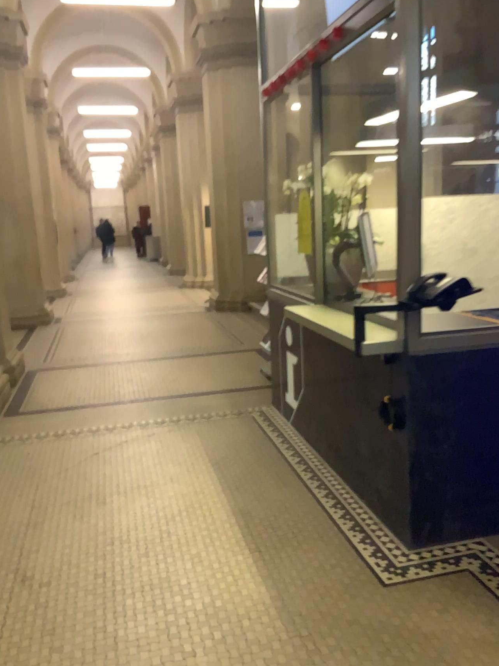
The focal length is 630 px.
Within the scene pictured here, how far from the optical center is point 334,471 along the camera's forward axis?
3756 millimetres

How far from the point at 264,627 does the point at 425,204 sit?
1840 mm

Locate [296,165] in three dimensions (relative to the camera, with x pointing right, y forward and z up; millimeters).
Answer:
(304, 4057, 1078)

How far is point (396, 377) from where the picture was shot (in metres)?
2.89

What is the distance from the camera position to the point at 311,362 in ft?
13.7

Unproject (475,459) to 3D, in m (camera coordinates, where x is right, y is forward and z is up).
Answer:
(1.04, 2.92, -0.58)

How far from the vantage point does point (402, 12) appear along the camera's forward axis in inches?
99.6

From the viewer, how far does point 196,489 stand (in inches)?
144

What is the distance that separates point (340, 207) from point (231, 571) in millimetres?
2603

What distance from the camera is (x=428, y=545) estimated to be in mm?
2922

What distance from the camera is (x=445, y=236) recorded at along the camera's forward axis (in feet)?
9.02

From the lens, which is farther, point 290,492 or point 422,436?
point 290,492

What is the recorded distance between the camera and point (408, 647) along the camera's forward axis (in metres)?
2.25

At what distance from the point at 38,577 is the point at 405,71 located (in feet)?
8.75

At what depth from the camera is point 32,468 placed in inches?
158

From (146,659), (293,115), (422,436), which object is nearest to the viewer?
(146,659)

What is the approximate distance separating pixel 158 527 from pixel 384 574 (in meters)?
1.16

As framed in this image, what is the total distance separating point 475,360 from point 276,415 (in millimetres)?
2288

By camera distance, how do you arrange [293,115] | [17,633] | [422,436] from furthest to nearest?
[293,115]
[422,436]
[17,633]

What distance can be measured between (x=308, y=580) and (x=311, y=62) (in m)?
2.77

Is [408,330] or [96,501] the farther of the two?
[96,501]

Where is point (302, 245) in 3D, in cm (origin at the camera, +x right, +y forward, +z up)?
(35, 414, 58)

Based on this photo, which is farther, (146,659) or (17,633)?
(17,633)
